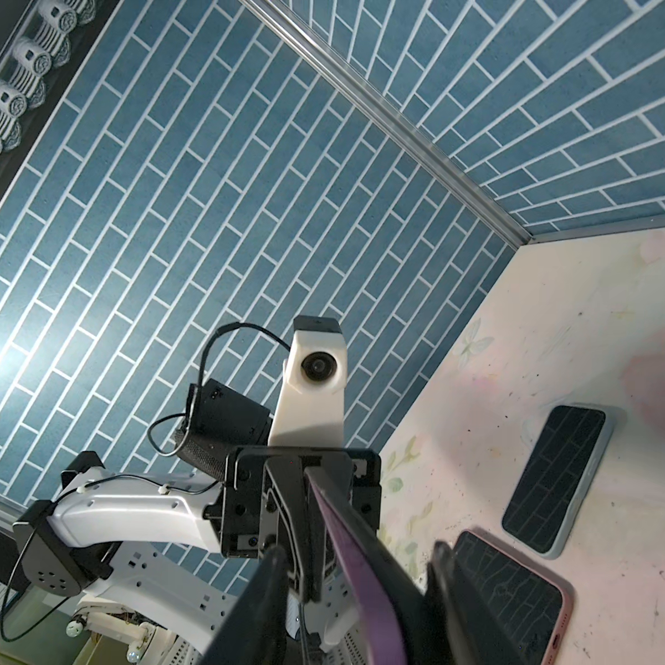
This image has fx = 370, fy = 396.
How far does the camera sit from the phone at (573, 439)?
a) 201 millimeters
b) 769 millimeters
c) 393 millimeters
c) 393 millimeters
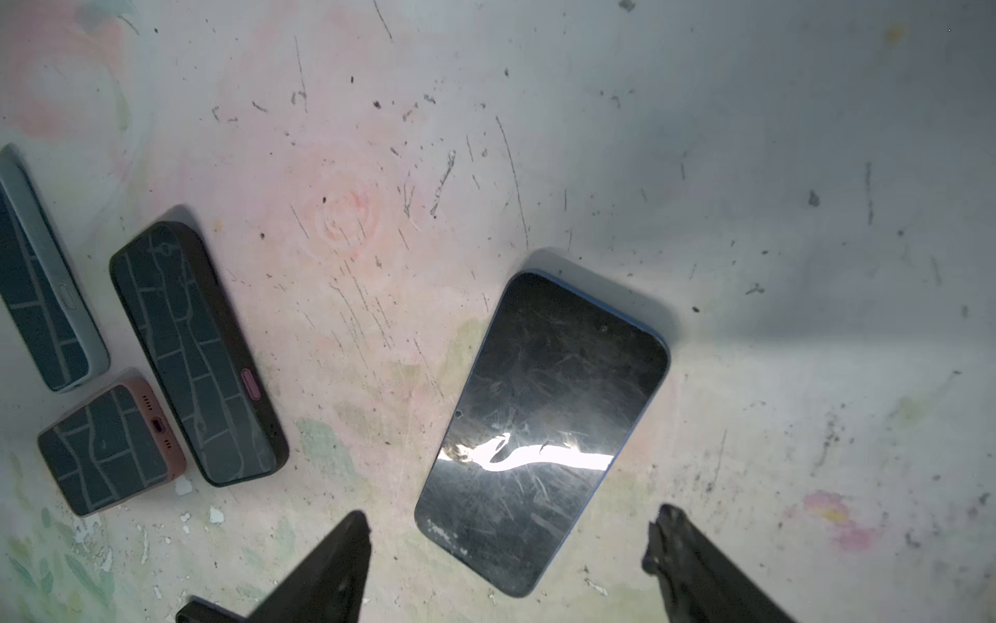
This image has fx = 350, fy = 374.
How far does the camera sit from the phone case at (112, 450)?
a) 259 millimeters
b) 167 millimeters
a) 259 millimeters
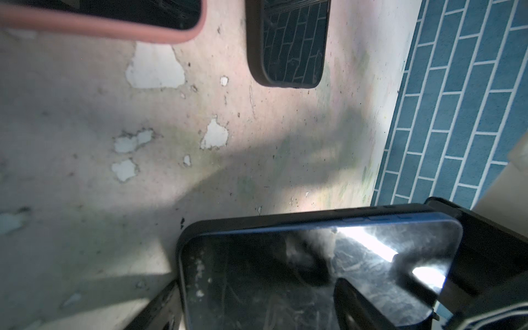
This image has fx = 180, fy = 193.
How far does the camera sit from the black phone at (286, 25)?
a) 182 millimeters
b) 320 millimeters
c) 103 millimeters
c) 103 millimeters
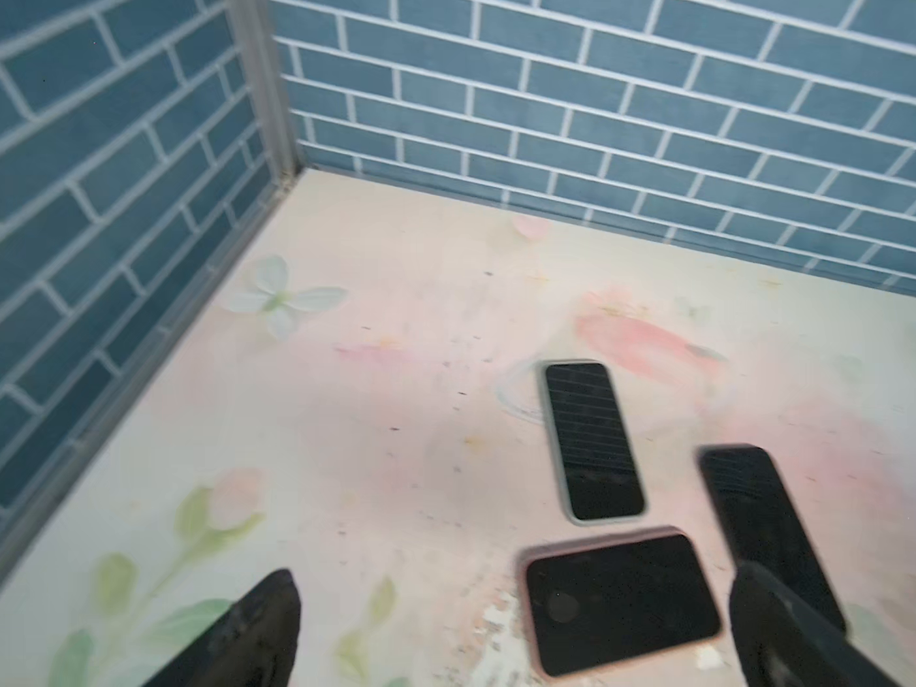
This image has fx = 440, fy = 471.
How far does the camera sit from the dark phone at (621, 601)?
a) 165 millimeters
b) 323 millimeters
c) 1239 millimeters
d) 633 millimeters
b) 323 millimeters
